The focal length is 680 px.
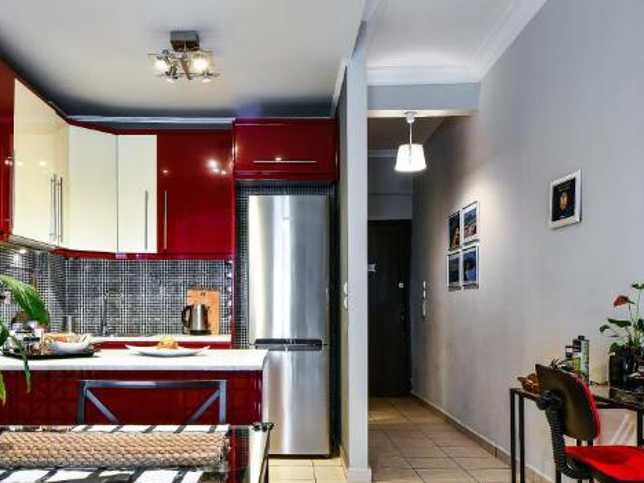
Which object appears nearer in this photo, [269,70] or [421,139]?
[269,70]

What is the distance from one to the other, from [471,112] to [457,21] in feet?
3.21

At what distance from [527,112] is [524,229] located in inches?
27.6

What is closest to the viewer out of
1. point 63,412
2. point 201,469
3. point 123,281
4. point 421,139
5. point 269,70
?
point 201,469

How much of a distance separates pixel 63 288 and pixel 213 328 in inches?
48.3

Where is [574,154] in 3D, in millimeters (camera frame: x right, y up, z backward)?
(1276, 423, -3665)

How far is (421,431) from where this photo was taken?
5.78m

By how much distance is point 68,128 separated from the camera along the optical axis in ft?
15.6

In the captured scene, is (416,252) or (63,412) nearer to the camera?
(63,412)

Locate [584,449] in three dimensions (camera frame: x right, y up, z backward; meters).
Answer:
(1.02, -0.82, -2.66)

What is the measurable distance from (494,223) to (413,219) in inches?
129

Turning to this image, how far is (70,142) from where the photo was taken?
15.8ft

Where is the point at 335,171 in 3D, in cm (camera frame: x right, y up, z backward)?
(8, 50, -512)

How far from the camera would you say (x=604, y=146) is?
132 inches

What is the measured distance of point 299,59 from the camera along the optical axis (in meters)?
4.25

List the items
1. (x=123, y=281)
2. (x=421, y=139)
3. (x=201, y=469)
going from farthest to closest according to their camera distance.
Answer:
(x=421, y=139)
(x=123, y=281)
(x=201, y=469)

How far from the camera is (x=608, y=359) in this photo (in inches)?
117

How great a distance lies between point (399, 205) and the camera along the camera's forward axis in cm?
837

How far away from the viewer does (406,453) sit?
4.87 m

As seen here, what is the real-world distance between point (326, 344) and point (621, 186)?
231cm

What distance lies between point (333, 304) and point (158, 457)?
3.98 metres

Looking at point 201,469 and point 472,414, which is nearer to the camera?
point 201,469

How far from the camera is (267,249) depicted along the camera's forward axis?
4907mm
